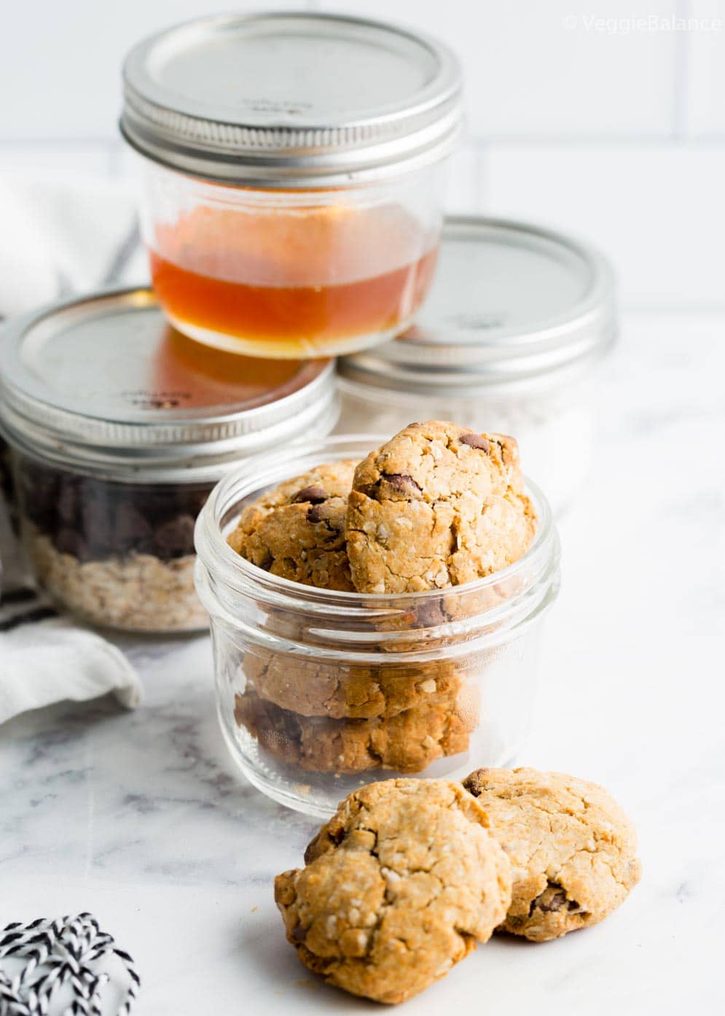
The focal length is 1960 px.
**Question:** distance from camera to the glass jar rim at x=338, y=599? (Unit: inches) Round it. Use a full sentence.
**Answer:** The range from the camera to the glass jar rim at x=338, y=599 is 18 in.

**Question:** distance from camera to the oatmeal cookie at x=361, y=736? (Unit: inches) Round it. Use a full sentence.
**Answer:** The range from the camera to the oatmeal cookie at x=361, y=736 is 18 in.

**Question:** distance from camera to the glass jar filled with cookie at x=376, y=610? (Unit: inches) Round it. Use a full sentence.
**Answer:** The range from the camera to the glass jar filled with cookie at x=376, y=610 is 18 in.

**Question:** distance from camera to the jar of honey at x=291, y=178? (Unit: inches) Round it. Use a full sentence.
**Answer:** The range from the camera to the jar of honey at x=291, y=178 is 21 in.

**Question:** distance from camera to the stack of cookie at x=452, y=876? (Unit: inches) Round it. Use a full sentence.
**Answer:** The range from the camera to the stack of cookie at x=452, y=876 is 16 in.

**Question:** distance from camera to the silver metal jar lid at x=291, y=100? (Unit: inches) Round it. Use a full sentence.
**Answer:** The range from the camera to the silver metal jar lid at x=291, y=100 is 22 in.

